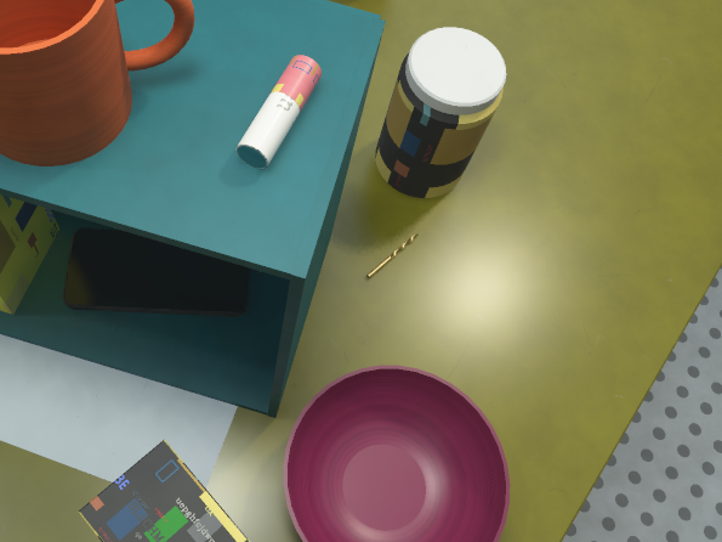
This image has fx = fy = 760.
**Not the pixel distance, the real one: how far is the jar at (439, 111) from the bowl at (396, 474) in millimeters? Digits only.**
291

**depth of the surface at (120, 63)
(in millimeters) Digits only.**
357

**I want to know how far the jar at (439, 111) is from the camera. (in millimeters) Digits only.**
609

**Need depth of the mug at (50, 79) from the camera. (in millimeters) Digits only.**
317

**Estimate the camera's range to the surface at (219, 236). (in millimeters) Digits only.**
369

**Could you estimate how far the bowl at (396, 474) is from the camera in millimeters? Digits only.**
609

